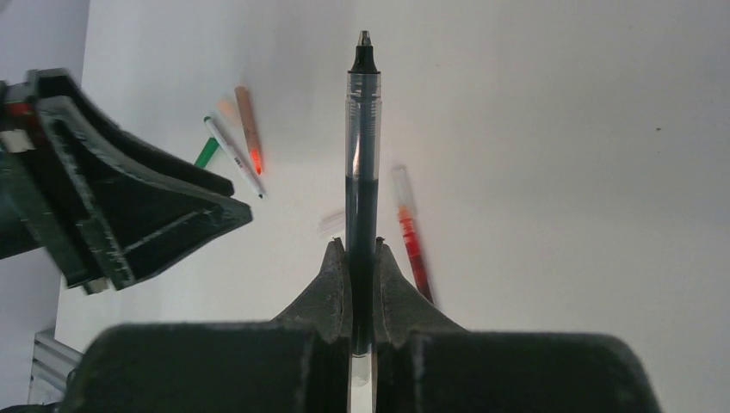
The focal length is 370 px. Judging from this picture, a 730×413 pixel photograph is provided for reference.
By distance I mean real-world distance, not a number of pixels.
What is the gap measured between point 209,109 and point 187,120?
0.043 meters

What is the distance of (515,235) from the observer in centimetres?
24.8

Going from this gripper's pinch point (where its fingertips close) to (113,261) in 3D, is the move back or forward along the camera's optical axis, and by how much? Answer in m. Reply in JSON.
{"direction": "forward", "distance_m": 0.043}

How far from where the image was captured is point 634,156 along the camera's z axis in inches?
8.53

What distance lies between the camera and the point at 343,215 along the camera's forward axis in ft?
1.053

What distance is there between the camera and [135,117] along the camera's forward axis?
51.6 centimetres

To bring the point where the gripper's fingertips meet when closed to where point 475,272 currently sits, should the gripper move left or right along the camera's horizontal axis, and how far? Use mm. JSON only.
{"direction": "right", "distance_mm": 77}

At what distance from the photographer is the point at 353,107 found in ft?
0.330

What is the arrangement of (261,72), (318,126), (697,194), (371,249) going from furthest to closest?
(261,72) → (318,126) → (697,194) → (371,249)

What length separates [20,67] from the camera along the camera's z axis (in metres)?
0.595

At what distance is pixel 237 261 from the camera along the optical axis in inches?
15.16

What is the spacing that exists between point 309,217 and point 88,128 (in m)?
0.195

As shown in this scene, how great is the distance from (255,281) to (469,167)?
0.236m

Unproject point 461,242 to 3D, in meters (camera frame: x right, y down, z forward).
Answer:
(0.067, 0.025, 0.266)

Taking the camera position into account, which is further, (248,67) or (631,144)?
(248,67)

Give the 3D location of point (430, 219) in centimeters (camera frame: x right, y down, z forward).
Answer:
(4.7, 1.0, 27.9)

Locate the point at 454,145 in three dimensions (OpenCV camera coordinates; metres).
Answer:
(0.064, -0.045, 0.274)

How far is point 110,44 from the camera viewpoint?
0.576m

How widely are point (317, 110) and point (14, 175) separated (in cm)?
22.9

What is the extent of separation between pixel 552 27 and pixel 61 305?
0.757 meters

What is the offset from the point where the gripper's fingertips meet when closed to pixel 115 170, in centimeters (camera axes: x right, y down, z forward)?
(-12.2, -3.5, 3.1)

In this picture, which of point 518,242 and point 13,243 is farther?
point 518,242

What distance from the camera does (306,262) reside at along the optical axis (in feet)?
1.109

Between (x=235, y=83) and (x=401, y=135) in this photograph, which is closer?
(x=401, y=135)

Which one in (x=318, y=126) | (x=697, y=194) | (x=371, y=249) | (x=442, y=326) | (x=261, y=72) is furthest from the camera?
(x=261, y=72)

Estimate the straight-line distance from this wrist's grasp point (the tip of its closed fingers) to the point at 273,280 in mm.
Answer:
233

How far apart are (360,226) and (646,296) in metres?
0.193
